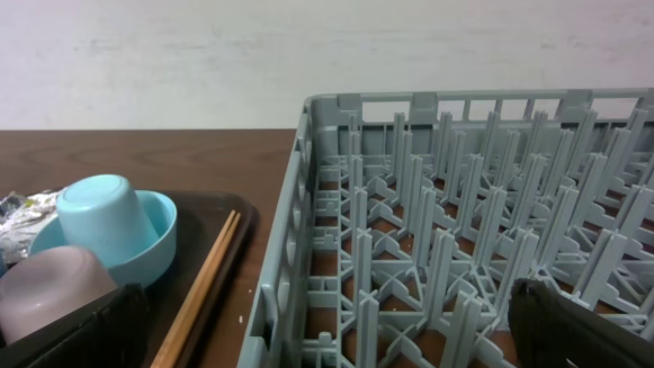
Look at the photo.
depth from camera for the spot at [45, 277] 21.8 cm, roughly.
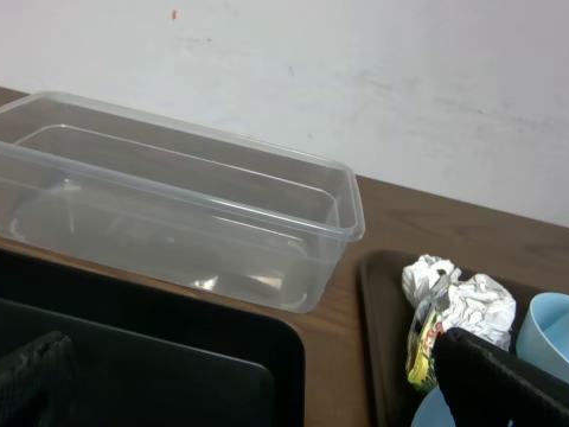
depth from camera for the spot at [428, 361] 30.3 cm, roughly.
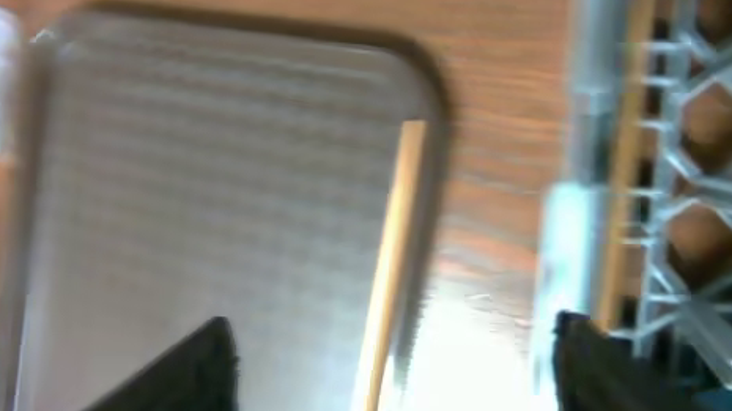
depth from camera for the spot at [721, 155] 22.6 cm, roughly.
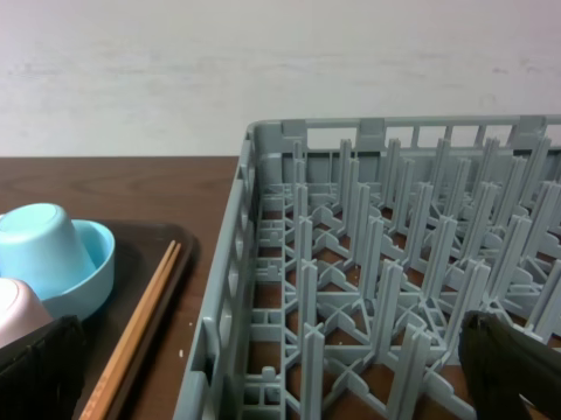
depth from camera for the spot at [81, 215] 46.6 cm, roughly.
